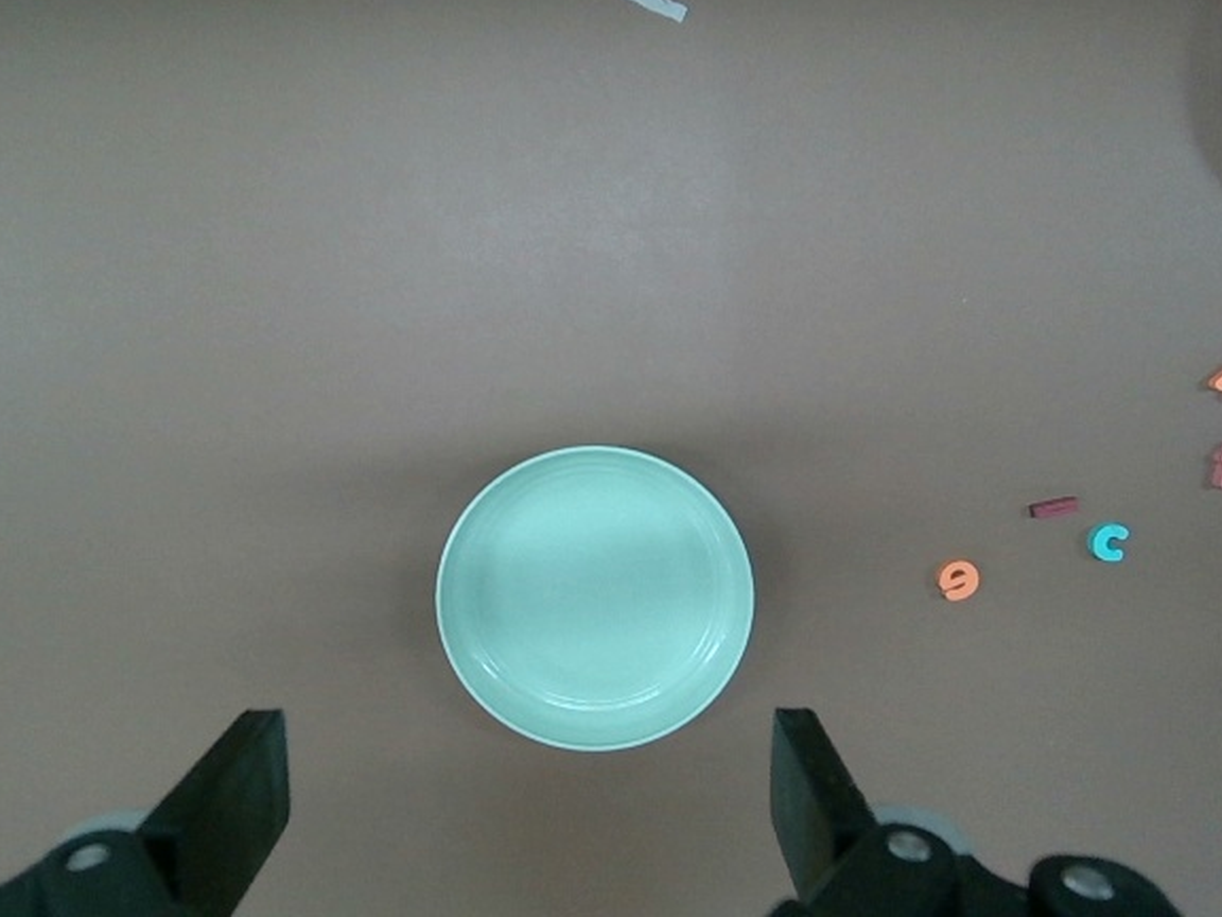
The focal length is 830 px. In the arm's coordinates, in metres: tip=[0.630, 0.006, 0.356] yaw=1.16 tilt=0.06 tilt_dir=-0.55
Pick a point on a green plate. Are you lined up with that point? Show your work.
Green plate: pixel (595, 599)
Going straight down, the gripper lands at: (572, 430)
Gap right in the picture ~ 0.013 m
Gap up in the picture ~ -0.109 m
Picture right, in the arm's axes = (cos(yaw), sin(yaw)) = (cos(1.16), sin(1.16)) = (0.399, 0.917)
Picture up, in the arm's axes = (-sin(yaw), cos(yaw)) = (-0.917, 0.399)
Move = gap right * picture right + gap up * picture up = 0.013 * (0.399, 0.917) + (-0.109) * (-0.917, 0.399) = (0.105, -0.032) m
Goal = tip + move = (0.630, 0.006) + (0.105, -0.032) = (0.735, -0.026) m
Length of the move = sqrt(0.105**2 + (-0.032)**2) = 0.110 m
Lined up (within 0.02 m)? 0.110 >= 0.02, so no
